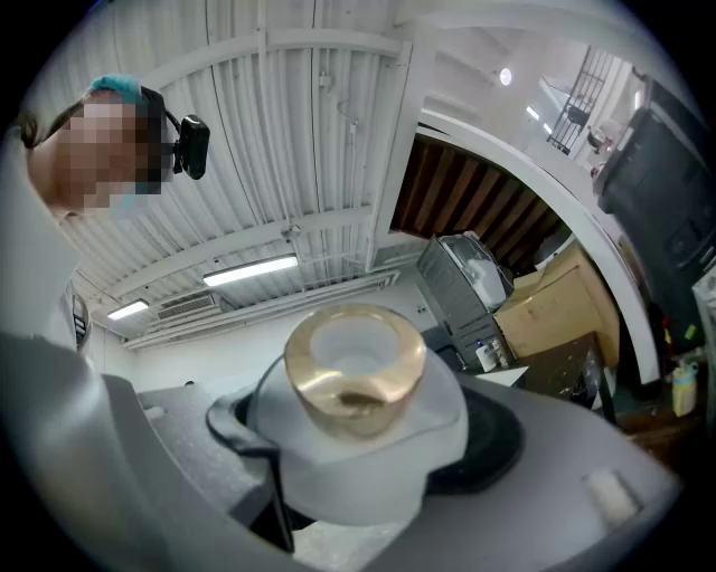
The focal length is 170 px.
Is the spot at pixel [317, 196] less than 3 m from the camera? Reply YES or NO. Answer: YES
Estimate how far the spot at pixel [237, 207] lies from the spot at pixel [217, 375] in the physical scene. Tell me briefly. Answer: Roughly 2.80 m in a straight line.
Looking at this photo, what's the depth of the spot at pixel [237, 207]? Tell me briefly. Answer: Around 1.44 m.
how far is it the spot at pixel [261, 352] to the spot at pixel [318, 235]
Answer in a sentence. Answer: I'd say 2.18 m.
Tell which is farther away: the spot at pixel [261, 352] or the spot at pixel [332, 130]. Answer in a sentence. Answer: The spot at pixel [261, 352] is more distant.
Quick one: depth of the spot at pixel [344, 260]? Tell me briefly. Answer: Somewhere near 2.87 m.
